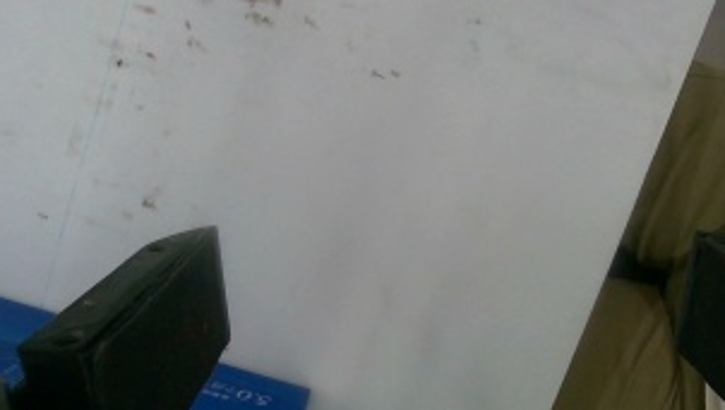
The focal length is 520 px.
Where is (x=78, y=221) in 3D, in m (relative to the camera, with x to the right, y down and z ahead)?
(-0.156, 0.009, 0.297)

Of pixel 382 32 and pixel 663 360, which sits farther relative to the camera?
pixel 663 360

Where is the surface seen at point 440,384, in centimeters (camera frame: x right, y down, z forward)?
(4.6, 10.6, 30.2)

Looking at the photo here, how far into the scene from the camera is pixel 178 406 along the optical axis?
81mm

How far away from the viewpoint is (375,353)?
302 millimetres

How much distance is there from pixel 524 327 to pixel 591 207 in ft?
0.262

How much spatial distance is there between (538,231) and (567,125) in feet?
0.205

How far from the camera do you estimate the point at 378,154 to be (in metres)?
0.295

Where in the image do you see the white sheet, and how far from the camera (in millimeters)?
(370,169), 295 millimeters

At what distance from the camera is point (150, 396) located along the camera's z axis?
7.3 cm

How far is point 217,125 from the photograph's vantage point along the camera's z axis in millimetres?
293

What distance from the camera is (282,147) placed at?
0.966 ft

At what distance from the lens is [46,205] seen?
297 mm

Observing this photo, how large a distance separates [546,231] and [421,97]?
10.5cm

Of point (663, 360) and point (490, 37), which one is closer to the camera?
point (490, 37)

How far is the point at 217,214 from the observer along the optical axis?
29.7 centimetres

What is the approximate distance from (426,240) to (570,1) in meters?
0.157

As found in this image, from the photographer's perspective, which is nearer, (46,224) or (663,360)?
(46,224)
